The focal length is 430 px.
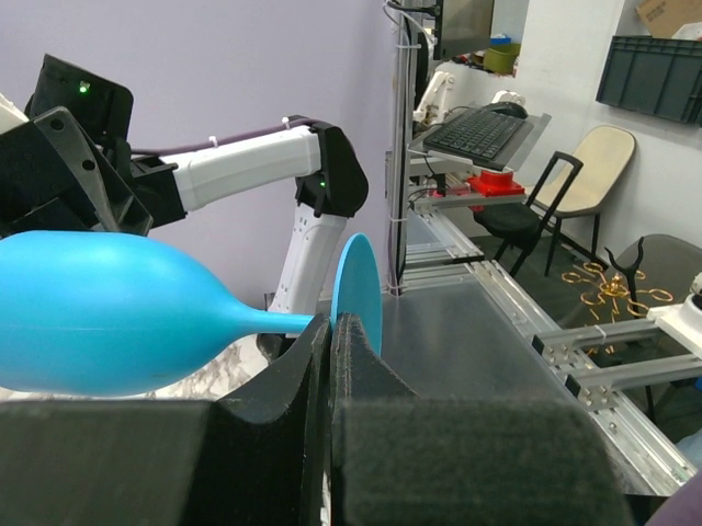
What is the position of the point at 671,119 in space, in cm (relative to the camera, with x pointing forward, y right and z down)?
(212.1, 158.1, -74.3)

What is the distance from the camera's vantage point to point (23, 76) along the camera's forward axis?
2.190 feet

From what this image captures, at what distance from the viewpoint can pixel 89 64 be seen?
675 mm

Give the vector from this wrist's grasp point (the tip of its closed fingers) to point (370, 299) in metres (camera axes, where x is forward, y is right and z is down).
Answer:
(0.042, 0.014, -0.005)

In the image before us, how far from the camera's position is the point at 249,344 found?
844 mm

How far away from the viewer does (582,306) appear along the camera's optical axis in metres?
1.308

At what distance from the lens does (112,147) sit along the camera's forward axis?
15.63 inches

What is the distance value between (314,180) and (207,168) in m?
0.150

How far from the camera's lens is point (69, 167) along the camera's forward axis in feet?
0.981

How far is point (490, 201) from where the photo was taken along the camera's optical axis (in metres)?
1.503

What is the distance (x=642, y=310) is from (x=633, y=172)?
69.00 inches

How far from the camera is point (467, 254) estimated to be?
3.841 ft

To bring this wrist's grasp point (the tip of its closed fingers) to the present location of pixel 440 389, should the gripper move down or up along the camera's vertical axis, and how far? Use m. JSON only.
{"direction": "down", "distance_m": 0.194}

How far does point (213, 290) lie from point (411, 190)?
1.376 meters

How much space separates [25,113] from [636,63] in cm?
278.4

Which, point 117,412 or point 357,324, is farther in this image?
point 357,324

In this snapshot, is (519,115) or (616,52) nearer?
(519,115)

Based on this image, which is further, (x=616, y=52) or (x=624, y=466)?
(x=616, y=52)

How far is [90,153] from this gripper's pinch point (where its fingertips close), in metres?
0.260

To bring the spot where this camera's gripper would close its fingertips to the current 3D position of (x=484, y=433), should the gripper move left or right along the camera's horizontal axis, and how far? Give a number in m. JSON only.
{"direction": "right", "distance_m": 0.017}

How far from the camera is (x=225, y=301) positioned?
14.7 centimetres

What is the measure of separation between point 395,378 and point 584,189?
297.9 centimetres

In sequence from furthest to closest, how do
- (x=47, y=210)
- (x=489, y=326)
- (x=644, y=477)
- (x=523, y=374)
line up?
(x=489, y=326)
(x=523, y=374)
(x=644, y=477)
(x=47, y=210)

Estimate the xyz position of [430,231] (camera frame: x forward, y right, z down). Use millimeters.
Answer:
(1292, 226, -111)

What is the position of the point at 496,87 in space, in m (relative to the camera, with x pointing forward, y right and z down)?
(3.699, 1.223, -1.574)

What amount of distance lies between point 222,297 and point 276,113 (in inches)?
27.60

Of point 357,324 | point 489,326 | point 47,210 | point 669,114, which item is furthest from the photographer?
point 669,114
